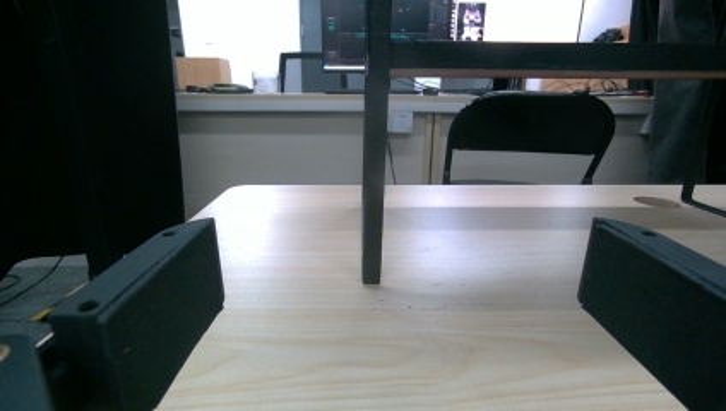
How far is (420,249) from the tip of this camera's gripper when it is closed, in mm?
225

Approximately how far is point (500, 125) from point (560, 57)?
79.2cm

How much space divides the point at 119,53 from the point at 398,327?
4.219ft

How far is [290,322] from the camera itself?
228 mm

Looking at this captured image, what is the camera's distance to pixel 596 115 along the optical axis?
95.5cm

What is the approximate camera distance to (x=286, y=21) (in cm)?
363.2

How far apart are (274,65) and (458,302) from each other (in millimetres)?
3917

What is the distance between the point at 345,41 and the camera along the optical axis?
1.704 meters

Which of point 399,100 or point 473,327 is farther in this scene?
point 399,100

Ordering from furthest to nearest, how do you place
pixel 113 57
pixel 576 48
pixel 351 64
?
1. pixel 351 64
2. pixel 113 57
3. pixel 576 48

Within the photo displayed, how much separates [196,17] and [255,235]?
13.907ft

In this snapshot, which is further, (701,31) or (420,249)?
(701,31)

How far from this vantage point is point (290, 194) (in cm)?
48.4

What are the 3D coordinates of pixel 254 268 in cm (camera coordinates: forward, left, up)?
(29.5, 8.5, -5.0)

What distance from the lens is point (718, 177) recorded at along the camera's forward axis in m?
1.196

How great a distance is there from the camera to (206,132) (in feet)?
4.712

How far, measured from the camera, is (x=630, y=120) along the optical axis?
142.0cm

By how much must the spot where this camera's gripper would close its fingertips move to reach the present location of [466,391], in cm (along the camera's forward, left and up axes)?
(6.5, -4.0, -8.3)

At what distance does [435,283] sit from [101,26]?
1307 millimetres

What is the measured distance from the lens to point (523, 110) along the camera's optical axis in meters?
0.967

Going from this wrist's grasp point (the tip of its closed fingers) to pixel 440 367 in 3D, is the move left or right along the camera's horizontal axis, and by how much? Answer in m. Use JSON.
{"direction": "right", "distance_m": 0.031}

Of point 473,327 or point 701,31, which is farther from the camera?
point 701,31

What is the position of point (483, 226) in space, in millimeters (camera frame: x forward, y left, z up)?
(377, -125, -22)

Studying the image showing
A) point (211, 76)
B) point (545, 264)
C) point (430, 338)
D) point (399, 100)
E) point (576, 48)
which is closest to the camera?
point (430, 338)

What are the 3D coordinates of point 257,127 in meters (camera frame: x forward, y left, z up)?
(1.429, 0.398, 0.299)

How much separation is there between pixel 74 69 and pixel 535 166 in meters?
1.594

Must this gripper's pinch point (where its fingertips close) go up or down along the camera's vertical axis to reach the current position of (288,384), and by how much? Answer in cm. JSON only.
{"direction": "down", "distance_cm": 8.1}
